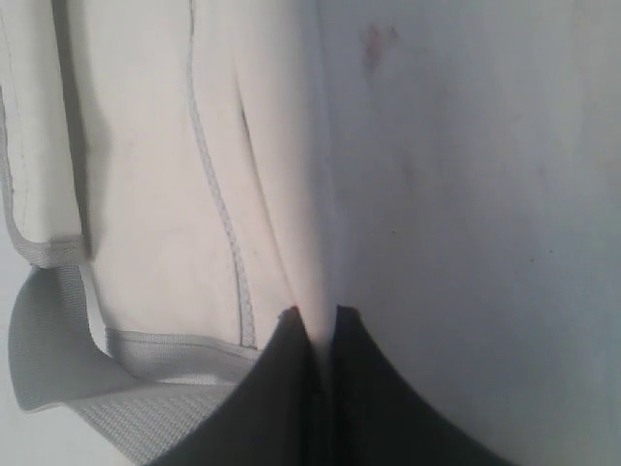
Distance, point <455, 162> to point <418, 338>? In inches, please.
roughly 2.4 inches
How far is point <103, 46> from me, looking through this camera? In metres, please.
roughly 0.170 metres
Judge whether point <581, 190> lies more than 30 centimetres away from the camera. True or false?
false
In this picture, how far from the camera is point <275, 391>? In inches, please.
roughly 3.1 inches
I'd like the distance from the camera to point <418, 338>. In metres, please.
roughly 0.160 metres
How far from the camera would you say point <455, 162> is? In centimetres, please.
roughly 16.0 centimetres
